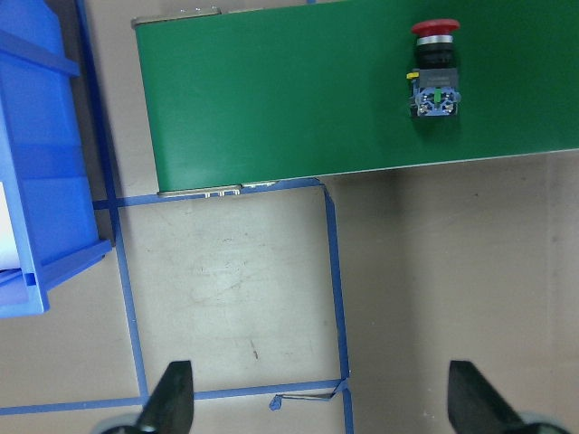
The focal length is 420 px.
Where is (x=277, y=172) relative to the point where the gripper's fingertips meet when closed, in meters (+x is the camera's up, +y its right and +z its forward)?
(0.100, -0.026, 0.225)

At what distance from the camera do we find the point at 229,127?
381mm

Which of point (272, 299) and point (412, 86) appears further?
point (272, 299)

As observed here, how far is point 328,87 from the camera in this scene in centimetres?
37.4

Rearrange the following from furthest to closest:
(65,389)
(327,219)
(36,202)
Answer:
(65,389), (327,219), (36,202)

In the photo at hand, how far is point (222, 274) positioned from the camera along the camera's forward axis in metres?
0.472

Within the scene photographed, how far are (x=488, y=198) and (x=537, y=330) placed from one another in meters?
0.165

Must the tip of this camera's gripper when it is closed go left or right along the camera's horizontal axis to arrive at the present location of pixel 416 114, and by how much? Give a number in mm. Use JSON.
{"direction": "right", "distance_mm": 99}

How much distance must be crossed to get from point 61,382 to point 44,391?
25 mm

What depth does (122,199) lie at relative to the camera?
0.461 m

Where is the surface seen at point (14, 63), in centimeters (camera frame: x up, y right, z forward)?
(12.9, -23.1, 34.8)

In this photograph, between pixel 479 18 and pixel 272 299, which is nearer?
pixel 479 18

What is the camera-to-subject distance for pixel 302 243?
0.466 m

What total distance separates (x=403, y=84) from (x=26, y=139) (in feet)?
1.077

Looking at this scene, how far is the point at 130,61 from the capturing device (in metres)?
0.439

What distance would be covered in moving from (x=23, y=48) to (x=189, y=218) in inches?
8.42

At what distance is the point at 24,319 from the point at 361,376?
0.395 meters

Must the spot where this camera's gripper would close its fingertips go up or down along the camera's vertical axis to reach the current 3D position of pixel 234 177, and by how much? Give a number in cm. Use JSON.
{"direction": "up", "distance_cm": 9.5}

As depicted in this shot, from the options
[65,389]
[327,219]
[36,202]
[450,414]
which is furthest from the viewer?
[65,389]

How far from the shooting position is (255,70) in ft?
1.225

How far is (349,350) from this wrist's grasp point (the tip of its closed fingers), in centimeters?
34.1

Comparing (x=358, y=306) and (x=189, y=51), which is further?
(x=358, y=306)

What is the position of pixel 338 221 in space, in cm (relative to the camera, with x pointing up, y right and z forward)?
(-0.4, 5.2, 46.2)

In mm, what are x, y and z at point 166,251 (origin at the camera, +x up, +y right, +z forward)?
(-37, -141, 469)

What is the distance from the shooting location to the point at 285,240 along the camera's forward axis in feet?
1.528

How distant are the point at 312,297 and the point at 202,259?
0.431 ft

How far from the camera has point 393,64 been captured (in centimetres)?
37.1
